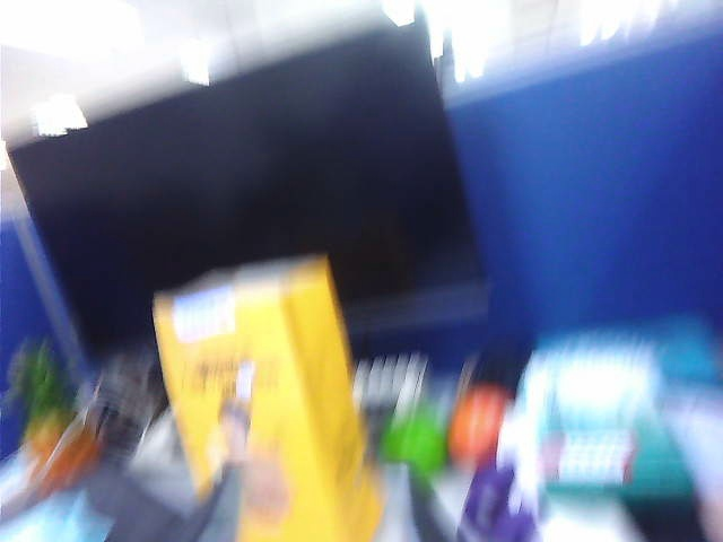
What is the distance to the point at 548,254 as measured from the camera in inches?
27.47

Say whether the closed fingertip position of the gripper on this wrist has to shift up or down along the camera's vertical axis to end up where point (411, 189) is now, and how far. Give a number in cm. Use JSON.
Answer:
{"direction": "up", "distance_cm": 13.1}

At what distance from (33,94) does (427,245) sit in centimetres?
233.0

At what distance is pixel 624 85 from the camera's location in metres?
0.617

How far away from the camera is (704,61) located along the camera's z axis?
23.25 inches

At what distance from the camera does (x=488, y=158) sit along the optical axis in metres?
0.677

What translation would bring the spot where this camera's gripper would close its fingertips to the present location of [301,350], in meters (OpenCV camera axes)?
(-0.048, 0.032, 0.340)

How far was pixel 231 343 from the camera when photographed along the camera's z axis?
17.67 inches

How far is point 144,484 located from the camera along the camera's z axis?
2.204ft

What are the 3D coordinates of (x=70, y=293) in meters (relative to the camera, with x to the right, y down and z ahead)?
(-0.447, 0.036, 0.777)

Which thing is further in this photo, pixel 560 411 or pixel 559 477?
pixel 560 411

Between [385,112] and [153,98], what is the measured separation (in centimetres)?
30.2

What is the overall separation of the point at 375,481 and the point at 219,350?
211 mm

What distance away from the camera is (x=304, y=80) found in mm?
597

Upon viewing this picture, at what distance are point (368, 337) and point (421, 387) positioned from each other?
0.140m

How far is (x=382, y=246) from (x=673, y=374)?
34.6cm

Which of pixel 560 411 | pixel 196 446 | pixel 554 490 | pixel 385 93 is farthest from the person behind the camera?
pixel 385 93

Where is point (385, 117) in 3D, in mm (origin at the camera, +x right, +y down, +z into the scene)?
(20, -172, 585)

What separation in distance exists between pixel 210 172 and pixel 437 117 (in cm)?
29.6

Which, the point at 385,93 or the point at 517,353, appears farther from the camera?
the point at 517,353

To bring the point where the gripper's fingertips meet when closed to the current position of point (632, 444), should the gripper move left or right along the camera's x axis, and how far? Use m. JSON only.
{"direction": "right", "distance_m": 0.207}

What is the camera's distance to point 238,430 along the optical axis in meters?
0.472

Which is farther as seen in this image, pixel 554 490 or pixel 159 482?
pixel 159 482

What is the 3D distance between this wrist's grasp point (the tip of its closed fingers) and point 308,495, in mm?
402

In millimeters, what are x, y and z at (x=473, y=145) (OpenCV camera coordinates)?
(139, -164, 677)

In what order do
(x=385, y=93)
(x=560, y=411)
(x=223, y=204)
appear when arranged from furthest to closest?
1. (x=223, y=204)
2. (x=385, y=93)
3. (x=560, y=411)

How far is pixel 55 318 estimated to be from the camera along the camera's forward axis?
0.981 m
